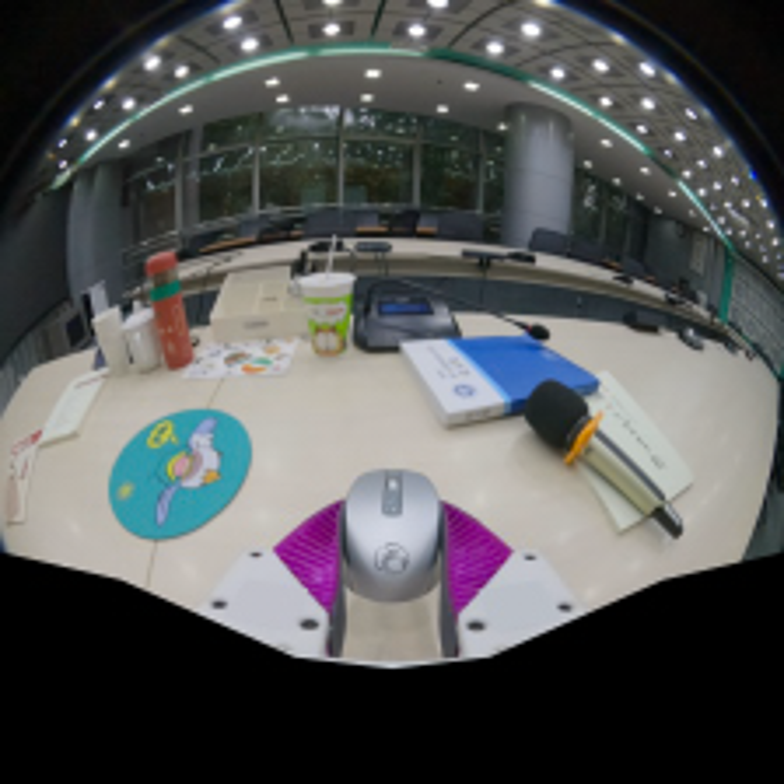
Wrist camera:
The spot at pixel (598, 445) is 4.8 centimeters above the table.
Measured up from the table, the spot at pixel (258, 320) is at 4.2 centimeters.
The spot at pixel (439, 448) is 0.0 centimeters above the table.
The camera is 24.8 centimeters above the table.
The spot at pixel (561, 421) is 5.4 centimeters above the table.
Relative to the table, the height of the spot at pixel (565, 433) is 4.3 centimeters.
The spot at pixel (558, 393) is 7.2 centimeters above the table.
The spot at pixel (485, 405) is 2.7 centimeters above the table.
